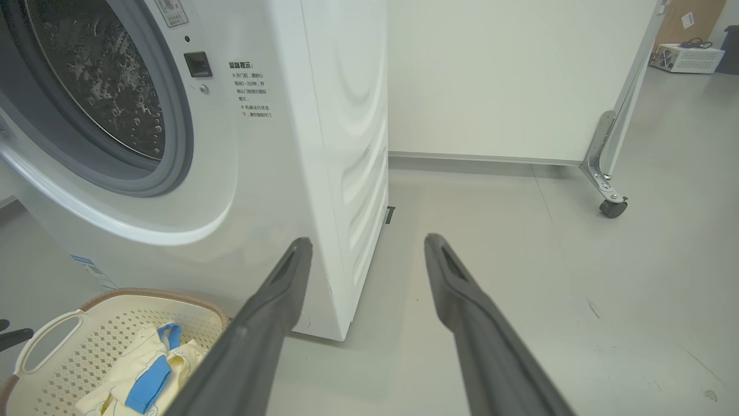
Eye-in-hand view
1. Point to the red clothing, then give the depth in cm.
I can't tell, because I don't see any red clothing.
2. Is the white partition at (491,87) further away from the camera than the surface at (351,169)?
yep
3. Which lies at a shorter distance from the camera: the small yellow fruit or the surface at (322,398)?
I'd need a view that shows the small yellow fruit, and this one doesn't.
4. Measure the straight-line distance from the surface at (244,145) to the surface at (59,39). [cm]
41.4 cm
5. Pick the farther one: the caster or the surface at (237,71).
the caster
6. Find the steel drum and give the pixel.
(98,87)
